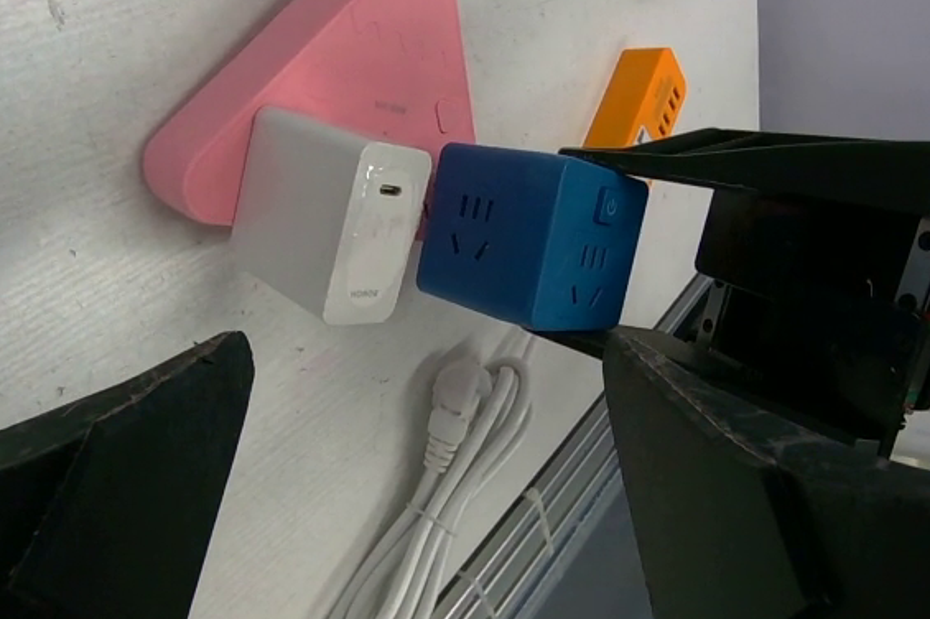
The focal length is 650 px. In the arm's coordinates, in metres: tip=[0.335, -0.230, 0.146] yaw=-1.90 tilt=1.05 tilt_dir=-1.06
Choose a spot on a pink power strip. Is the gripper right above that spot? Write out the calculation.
Pink power strip: pixel (364, 53)
Going straight down, the gripper lands at: (167, 283)
Error right in the image: about 0.056 m
Error up in the image: about 0.080 m
Image right, in the arm's axes = (cos(yaw), sin(yaw)) = (cos(-1.90), sin(-1.90)) = (-0.323, -0.946)
Image up, in the arm's axes = (-sin(yaw), cos(yaw)) = (0.946, -0.323)
Move = error right * image right + error up * image up = 0.056 * (-0.323, -0.946) + 0.080 * (0.946, -0.323) = (0.058, -0.079) m
New position = tip + move = (0.335, -0.230) + (0.058, -0.079) = (0.393, -0.309) m
Distance to move = sqrt(0.058^2 + (-0.079)^2) = 0.098 m
Lined up (within 0.02 m)? 0.098 >= 0.02, so no
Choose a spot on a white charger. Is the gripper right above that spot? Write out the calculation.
White charger: pixel (326, 218)
Going straight down, the gripper lands at: (167, 283)
Error right in the image: about 0.010 m
Error up in the image: about 0.027 m
Image right, in the arm's axes = (cos(yaw), sin(yaw)) = (cos(-1.90), sin(-1.90)) = (-0.323, -0.946)
Image up, in the arm's axes = (-sin(yaw), cos(yaw)) = (0.946, -0.323)
Move = error right * image right + error up * image up = 0.010 * (-0.323, -0.946) + 0.027 * (0.946, -0.323) = (0.022, -0.018) m
New position = tip + move = (0.335, -0.230) + (0.022, -0.018) = (0.357, -0.248) m
Distance to move = sqrt(0.022^2 + (-0.018)^2) = 0.028 m
Lined up (within 0.02 m)? 0.028 >= 0.02, so no
